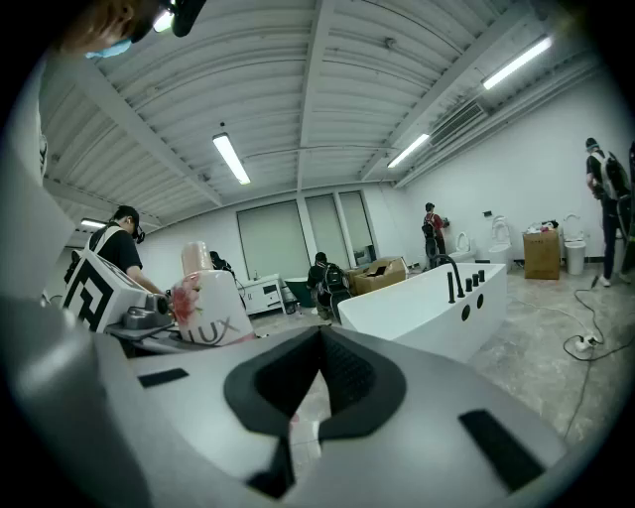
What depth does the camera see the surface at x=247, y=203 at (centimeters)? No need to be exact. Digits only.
352

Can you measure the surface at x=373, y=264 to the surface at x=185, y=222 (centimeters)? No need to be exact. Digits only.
476

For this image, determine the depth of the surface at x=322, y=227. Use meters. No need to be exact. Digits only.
3.89

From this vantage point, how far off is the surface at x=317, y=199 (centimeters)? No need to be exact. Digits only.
393

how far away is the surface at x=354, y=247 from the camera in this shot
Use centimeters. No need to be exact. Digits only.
407

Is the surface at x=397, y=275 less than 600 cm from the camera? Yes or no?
yes

